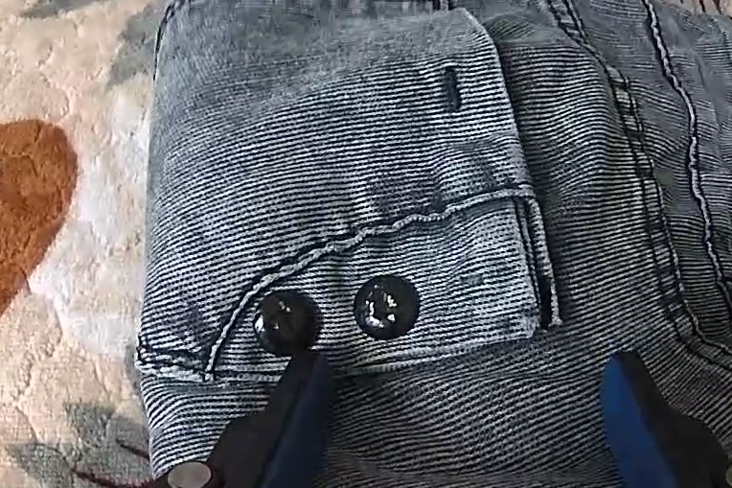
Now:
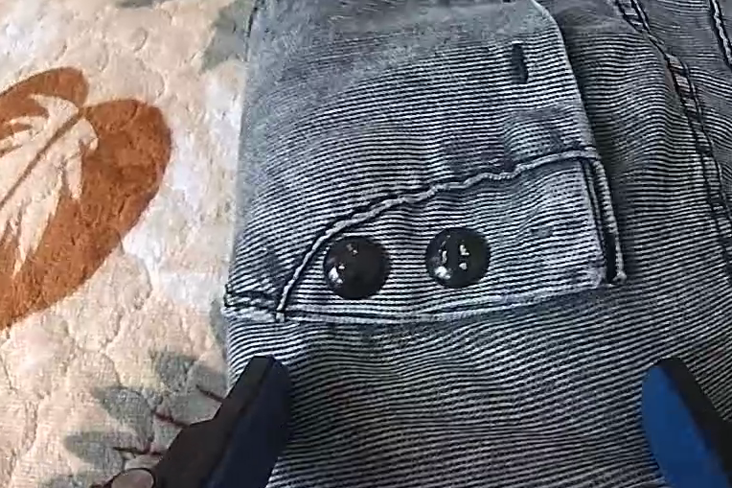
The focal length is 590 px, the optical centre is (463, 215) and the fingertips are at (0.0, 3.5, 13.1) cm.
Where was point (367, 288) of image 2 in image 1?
[298, 344]
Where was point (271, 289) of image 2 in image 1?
[196, 348]
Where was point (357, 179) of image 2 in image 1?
[282, 229]
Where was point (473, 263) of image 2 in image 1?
[402, 313]
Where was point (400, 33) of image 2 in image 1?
[323, 53]
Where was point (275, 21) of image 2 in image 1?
[186, 38]
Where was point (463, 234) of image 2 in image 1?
[391, 282]
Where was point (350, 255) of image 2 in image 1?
[281, 312]
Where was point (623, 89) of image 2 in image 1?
[560, 112]
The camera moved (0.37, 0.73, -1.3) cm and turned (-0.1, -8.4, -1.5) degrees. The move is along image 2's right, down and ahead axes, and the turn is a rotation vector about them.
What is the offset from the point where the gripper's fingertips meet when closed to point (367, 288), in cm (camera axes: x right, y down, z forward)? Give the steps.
In image 1: (298, 344)
Lens distortion: too large to triangulate
Depth by eye ≈ 12.7 cm
Right of the camera = (x − centre x) × depth / focal length = (367 − 463) × 12.7 / 590 = -2.1 cm
Down from the camera = (y − centre y) × depth / focal length = (288 − 215) × 12.7 / 590 = 1.6 cm
From the fingertips = (right, down, depth) − fingertips = (-2.1, 1.6, 12.7) − (0.0, 3.5, 13.1) = (-2.1, -1.9, -0.4) cm
Between the fingers? no
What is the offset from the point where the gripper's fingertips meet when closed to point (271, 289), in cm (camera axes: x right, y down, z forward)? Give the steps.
In image 1: (196, 348)
Lens distortion: too large to triangulate
Depth by eye ≈ 12.7 cm
Right of the camera ≈ -4.3 cm
Down from the camera ≈ 1.7 cm
From the fingertips = (right, down, depth) − fingertips = (-4.3, 1.7, 12.7) − (0.0, 3.5, 13.1) = (-4.3, -1.8, -0.4) cm
Between the fingers? no
